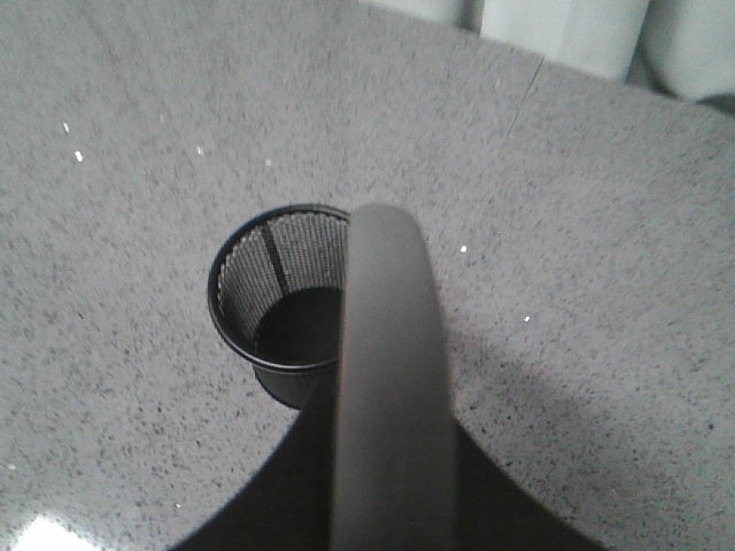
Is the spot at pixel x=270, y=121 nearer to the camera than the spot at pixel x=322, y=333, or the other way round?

The spot at pixel x=322, y=333

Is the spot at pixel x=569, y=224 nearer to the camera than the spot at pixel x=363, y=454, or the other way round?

The spot at pixel x=363, y=454

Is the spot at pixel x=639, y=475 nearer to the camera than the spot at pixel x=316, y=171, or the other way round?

The spot at pixel x=639, y=475

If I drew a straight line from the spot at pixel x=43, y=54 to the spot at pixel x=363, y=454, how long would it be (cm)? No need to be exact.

52 centimetres

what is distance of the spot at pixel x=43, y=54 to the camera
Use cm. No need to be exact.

47 centimetres

